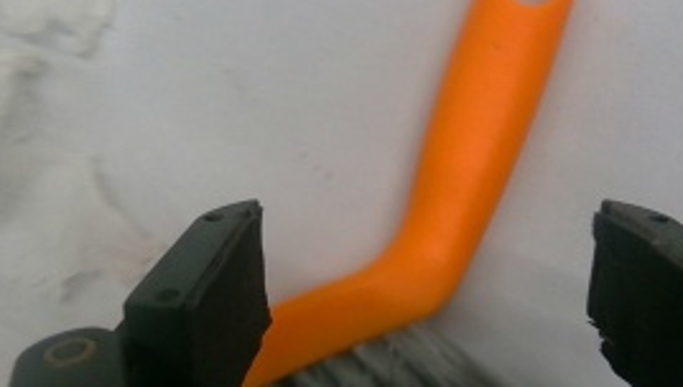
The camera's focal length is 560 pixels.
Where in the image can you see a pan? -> pan not visible
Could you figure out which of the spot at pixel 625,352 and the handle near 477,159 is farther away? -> the handle near 477,159
